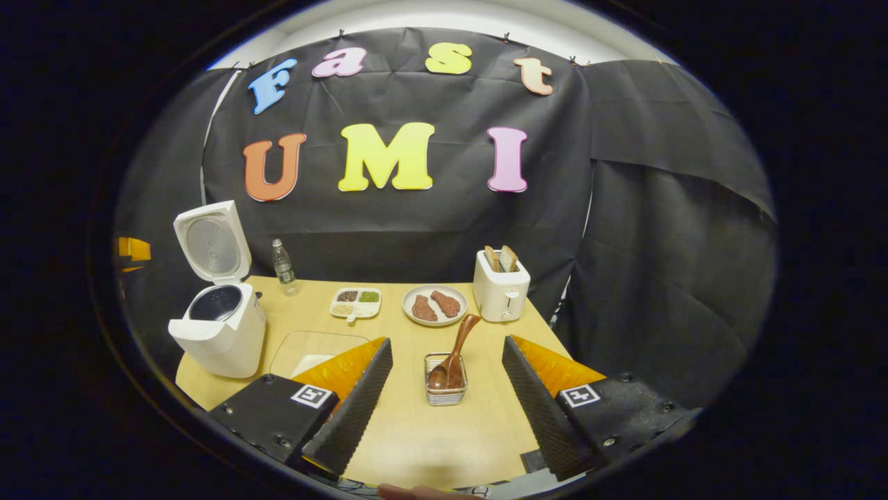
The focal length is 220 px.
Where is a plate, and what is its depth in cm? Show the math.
Location: (424, 290)
Endpoints: (402, 305), (467, 305)
Size in the image = 467 - 402 = 65 px
True size ~ 20.3 cm
Distance = focal length * true size / size in the image = 220 * 20.3 / 65 = 68.7 cm
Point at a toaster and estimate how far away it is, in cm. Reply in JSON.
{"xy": [497, 287], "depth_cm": 57.1}
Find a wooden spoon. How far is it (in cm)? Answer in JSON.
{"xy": [445, 377], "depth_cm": 35.9}
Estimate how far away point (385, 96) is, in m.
0.639
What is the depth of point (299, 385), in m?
0.063
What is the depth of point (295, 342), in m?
0.456
